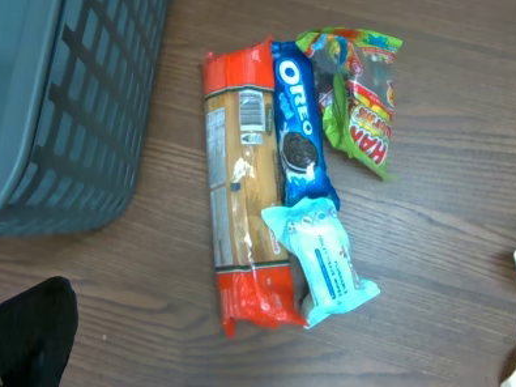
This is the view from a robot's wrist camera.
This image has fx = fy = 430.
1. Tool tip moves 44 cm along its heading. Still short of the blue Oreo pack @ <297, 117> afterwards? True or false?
false
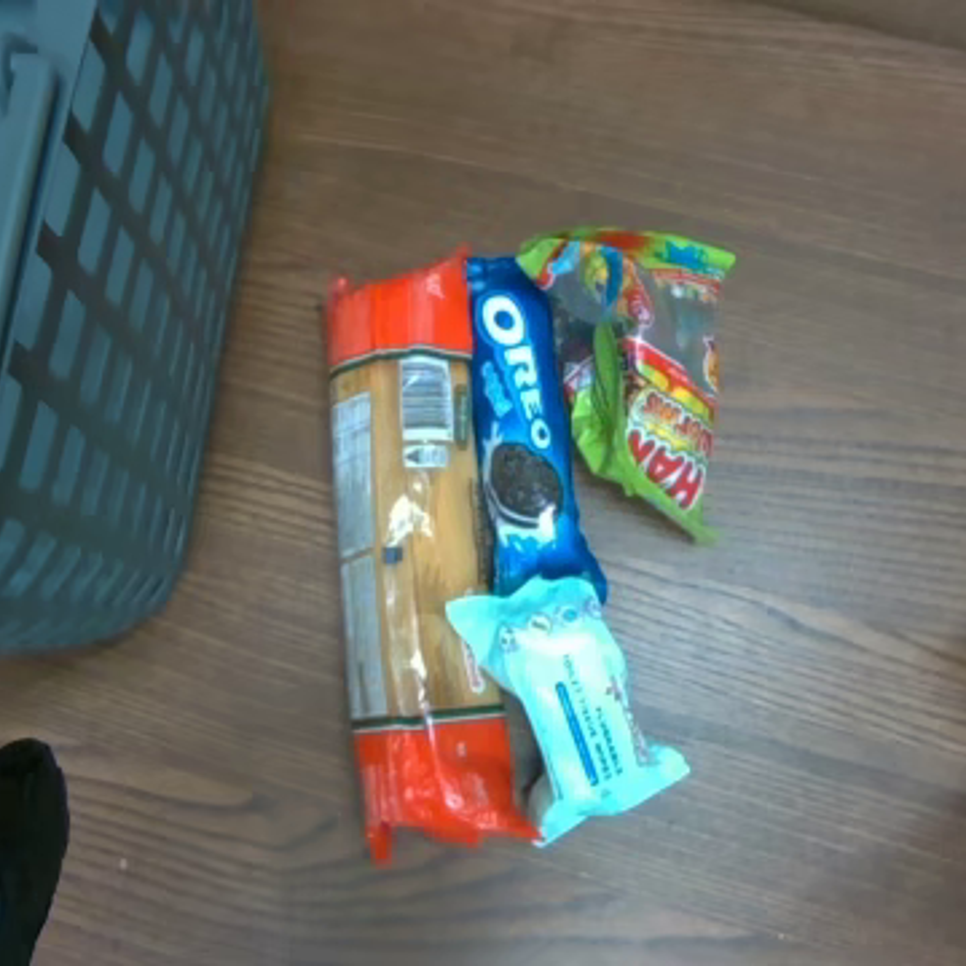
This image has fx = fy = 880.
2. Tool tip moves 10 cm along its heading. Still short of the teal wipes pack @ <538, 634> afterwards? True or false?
true
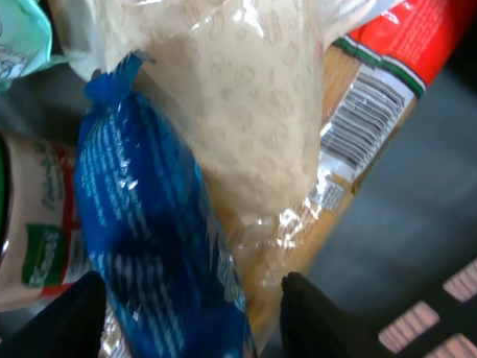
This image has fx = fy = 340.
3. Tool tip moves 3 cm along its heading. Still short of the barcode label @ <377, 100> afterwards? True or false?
true
